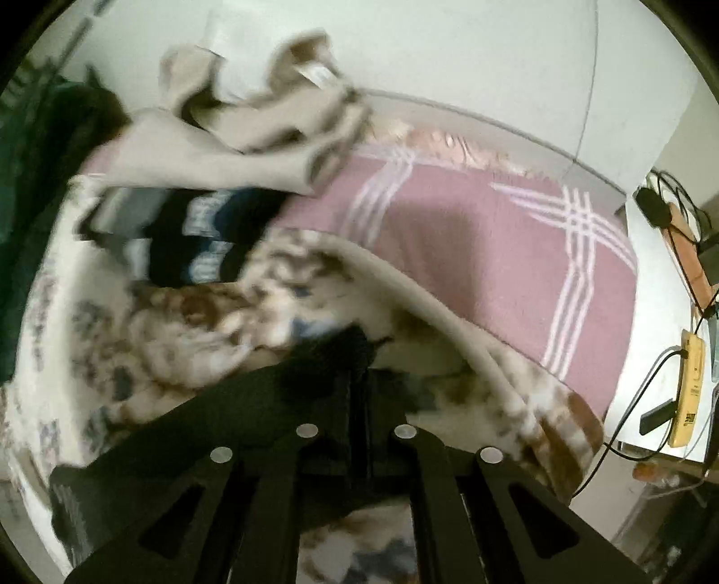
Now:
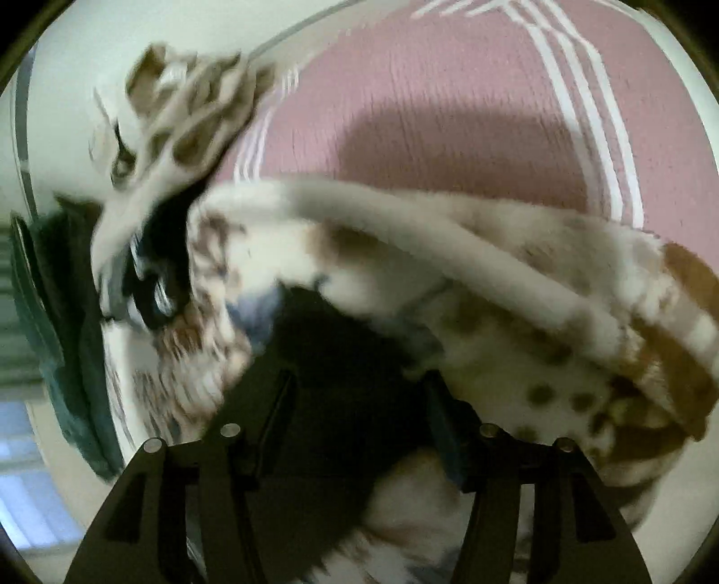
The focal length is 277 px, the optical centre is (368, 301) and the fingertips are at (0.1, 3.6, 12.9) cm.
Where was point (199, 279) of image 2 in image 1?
[266, 279]
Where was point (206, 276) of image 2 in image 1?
[280, 284]
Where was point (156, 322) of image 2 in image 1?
[170, 280]
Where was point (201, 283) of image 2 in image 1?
[266, 283]
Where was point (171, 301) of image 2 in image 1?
[218, 277]
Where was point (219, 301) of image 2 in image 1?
[280, 307]
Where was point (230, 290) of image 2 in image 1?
[306, 310]
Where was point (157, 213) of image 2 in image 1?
[254, 200]
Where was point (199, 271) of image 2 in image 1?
[274, 276]
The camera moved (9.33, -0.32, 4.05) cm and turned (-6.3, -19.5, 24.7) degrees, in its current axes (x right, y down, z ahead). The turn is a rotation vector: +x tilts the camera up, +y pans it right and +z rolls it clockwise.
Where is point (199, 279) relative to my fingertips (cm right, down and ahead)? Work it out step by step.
In image 1: (266, 279)
Lens distortion: too large to triangulate
Depth by eye ≈ 14.6 cm
Right of the camera ≈ -10.3 cm
Down from the camera ≈ -1.4 cm
Offset = (right, down, depth) − fingertips = (-10.3, -1.4, 14.6) − (0.1, 3.6, 12.9) = (-10.4, -5.0, 1.7) cm
Between the fingers? no
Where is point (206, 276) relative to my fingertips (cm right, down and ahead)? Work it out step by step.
In image 1: (280, 284)
Lens distortion: too large to triangulate
Depth by eye ≈ 14.1 cm
Right of the camera ≈ -9.4 cm
Down from the camera ≈ -1.4 cm
Offset = (right, down, depth) − fingertips = (-9.4, -1.4, 14.1) − (0.1, 3.6, 12.9) = (-9.5, -5.0, 1.2) cm
Between the fingers? no
